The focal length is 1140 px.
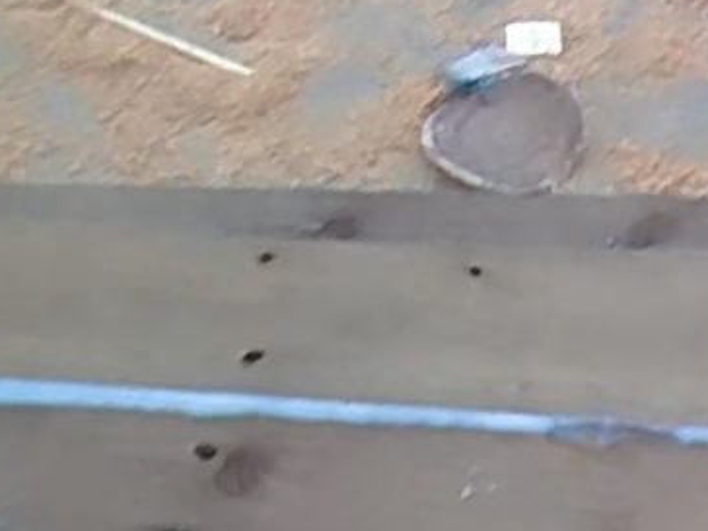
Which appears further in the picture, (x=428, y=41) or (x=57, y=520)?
(x=428, y=41)

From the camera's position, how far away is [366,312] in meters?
0.43

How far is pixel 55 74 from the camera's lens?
1.34 metres

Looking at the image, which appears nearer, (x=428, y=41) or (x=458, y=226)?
(x=458, y=226)

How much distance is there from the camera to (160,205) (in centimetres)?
47.3

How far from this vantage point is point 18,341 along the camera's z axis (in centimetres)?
43.8

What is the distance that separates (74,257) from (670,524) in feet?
0.81

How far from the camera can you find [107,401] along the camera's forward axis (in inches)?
16.35

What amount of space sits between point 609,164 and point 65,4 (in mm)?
713

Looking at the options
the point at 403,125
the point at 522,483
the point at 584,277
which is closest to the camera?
the point at 522,483

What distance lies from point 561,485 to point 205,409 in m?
0.13

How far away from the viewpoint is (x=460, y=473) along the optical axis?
0.39 metres

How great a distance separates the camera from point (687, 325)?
41.1cm

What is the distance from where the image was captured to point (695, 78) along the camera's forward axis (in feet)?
3.97

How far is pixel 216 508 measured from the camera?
0.39 metres

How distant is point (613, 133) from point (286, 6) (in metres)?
0.42

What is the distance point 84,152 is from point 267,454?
910 millimetres

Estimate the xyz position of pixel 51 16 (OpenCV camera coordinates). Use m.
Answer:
(-0.376, -0.310, 1.408)

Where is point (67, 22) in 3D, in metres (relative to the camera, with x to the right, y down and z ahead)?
(-0.354, -0.300, 1.398)

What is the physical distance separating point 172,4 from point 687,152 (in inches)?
25.51

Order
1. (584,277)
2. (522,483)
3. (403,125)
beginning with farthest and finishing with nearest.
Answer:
(403,125) → (584,277) → (522,483)

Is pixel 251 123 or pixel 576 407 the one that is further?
pixel 251 123

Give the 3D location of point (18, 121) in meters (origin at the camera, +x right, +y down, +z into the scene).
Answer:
(-0.382, -0.164, 1.295)
